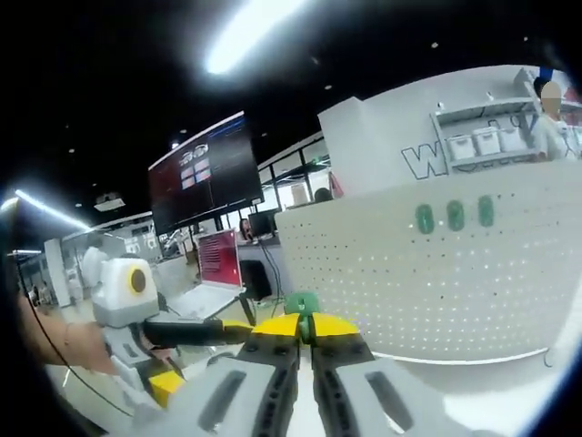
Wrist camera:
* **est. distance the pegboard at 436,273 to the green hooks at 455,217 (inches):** 4
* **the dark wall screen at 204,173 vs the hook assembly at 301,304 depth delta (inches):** 21
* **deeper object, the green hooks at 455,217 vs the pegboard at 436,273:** pegboard
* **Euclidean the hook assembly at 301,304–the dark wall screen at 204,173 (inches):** 27
